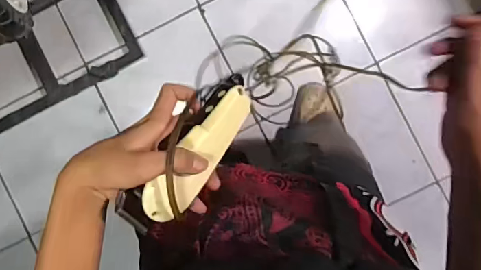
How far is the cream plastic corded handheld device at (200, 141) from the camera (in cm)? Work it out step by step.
Edges: (241, 82), (153, 221)
Physical span: about 14.7 cm
Span in the image = sqrt((241 - 153)^2 + (221 - 82)^2) = 165 px
Focal length: about 420 px
Depth = focal length * physical span / span in the image = 420 * 14.7 / 165 = 37.4 cm
